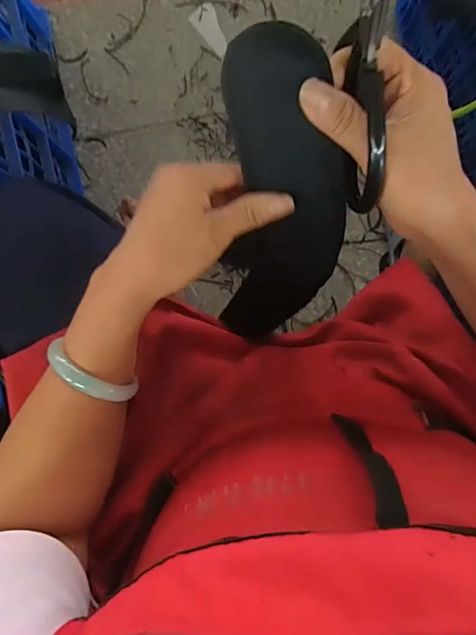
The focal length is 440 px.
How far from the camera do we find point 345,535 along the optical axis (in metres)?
0.209

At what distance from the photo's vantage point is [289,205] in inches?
11.68

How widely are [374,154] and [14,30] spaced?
73.3 centimetres

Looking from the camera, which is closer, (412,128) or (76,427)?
(412,128)

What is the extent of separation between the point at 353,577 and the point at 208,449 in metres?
0.167

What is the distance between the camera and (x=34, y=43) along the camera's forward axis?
2.599 feet

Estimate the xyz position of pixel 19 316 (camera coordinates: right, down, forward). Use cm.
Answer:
(-19.1, -0.1, 38.1)

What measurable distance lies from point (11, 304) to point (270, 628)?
313 mm

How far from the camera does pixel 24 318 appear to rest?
38.5cm

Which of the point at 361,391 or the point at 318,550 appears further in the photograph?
the point at 361,391

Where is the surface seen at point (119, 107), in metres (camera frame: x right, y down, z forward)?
(-0.225, -0.396, 0.827)

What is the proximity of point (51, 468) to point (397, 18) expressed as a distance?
88.0 cm

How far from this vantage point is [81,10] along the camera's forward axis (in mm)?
816

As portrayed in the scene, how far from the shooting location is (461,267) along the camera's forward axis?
0.280 metres

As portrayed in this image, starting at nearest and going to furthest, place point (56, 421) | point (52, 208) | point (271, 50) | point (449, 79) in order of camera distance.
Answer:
point (271, 50) < point (56, 421) < point (52, 208) < point (449, 79)

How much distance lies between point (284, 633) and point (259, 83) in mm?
277

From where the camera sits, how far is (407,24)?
29.37 inches

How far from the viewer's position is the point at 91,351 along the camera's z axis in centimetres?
29.3

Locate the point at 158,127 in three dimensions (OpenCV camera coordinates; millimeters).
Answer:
(-150, -359, 827)

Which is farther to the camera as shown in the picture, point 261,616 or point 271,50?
point 271,50

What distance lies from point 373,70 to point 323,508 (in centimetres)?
25.1

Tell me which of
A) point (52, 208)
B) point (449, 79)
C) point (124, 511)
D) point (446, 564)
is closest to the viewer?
point (446, 564)

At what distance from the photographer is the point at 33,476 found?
0.306 m
